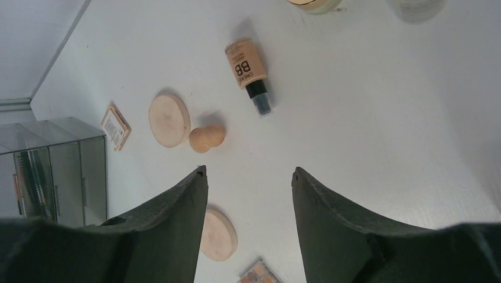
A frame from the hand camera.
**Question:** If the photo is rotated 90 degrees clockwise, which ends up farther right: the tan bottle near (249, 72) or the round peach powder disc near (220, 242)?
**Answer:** The tan bottle.

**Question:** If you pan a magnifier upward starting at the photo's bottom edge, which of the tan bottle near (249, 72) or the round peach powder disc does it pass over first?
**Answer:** The round peach powder disc.

